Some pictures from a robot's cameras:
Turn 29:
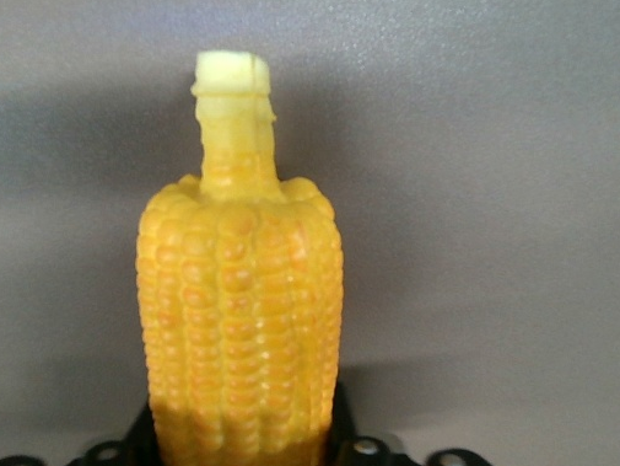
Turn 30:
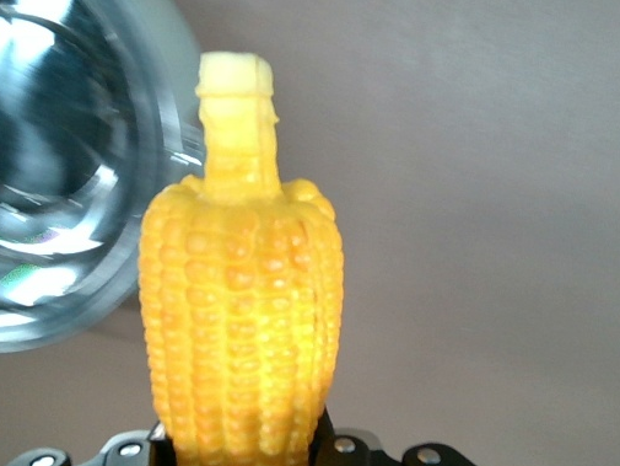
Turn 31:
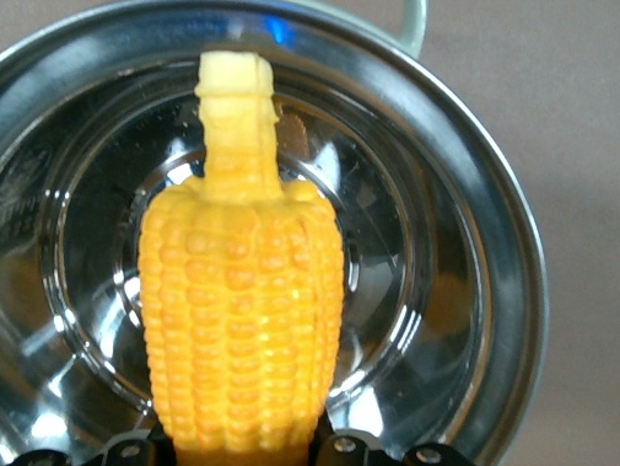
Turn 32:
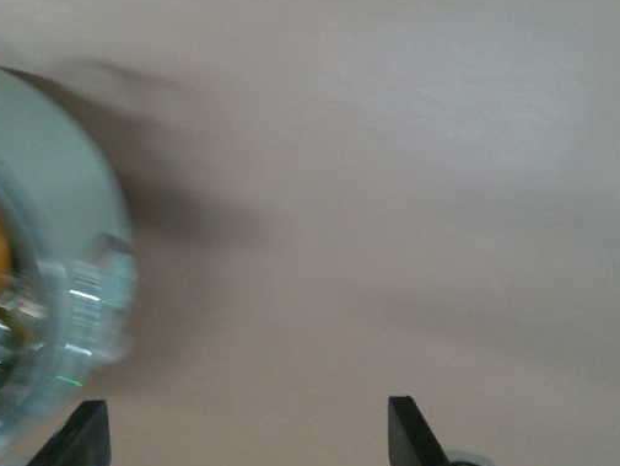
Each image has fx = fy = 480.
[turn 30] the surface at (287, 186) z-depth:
124 mm
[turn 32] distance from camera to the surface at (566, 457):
466 mm
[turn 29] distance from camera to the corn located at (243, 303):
104 mm
